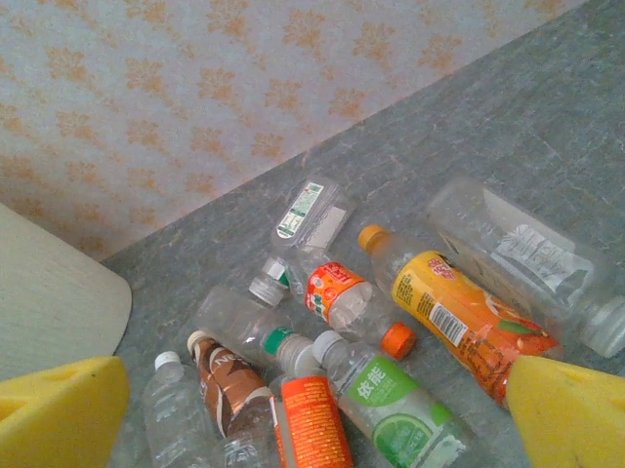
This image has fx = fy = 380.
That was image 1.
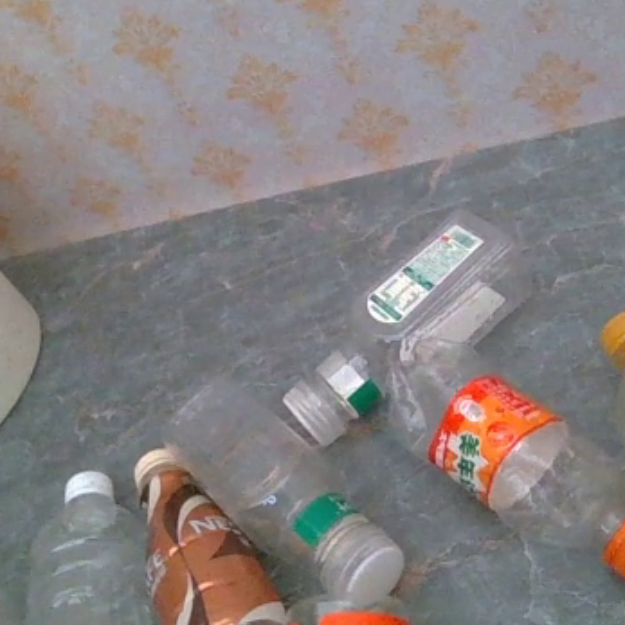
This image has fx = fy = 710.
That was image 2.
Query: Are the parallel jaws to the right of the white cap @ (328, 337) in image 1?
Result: No
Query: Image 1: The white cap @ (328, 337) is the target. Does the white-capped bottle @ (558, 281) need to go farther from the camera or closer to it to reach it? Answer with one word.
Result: Farther
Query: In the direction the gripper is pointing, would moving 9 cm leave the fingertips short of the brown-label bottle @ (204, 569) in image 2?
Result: Yes
